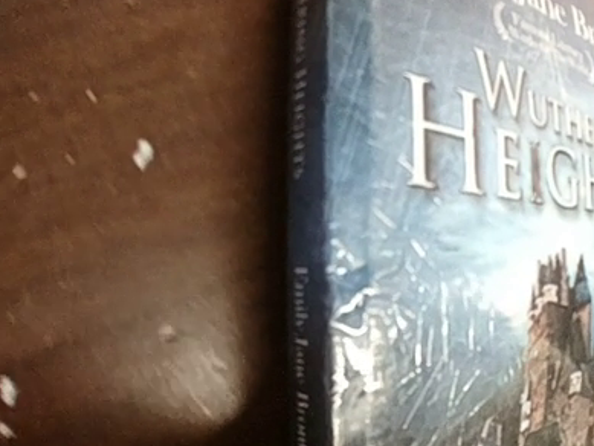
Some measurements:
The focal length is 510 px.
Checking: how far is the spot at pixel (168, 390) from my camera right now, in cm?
9.2 centimeters
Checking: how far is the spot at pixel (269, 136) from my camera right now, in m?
0.107 meters
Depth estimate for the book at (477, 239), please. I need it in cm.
10.8 centimeters
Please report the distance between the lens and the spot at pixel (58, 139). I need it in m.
0.085 meters
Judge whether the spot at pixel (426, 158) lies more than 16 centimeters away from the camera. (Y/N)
N
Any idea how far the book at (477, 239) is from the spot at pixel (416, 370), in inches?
1.3 inches
